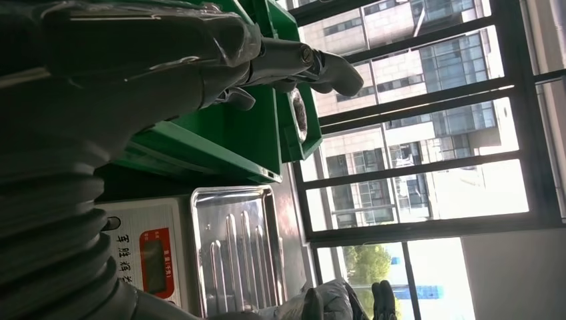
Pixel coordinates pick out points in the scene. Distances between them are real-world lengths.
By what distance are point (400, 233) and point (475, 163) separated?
70.5 cm

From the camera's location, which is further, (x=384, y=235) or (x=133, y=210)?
(x=384, y=235)

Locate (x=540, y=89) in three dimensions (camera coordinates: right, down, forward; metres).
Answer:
(1.570, -0.442, 1.741)

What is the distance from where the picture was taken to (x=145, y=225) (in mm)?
275

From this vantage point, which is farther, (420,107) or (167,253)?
(420,107)

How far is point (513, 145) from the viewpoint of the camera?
5.879 feet

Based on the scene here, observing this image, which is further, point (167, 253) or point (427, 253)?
point (427, 253)

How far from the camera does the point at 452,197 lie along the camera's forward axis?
198.8 cm

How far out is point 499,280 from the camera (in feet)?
6.117

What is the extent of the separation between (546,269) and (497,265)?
0.240 metres

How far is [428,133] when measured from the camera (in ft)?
6.735

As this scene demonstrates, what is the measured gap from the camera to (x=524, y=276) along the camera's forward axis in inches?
70.77

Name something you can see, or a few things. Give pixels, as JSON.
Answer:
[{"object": "scale", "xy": [234, 247]}]

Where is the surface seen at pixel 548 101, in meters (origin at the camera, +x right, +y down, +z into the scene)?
(1.602, -0.366, 1.725)

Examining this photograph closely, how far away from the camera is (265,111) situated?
0.527 meters

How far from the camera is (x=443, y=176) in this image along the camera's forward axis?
2.013 m

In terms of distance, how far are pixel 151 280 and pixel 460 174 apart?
215.2cm

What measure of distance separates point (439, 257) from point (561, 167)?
0.917 meters
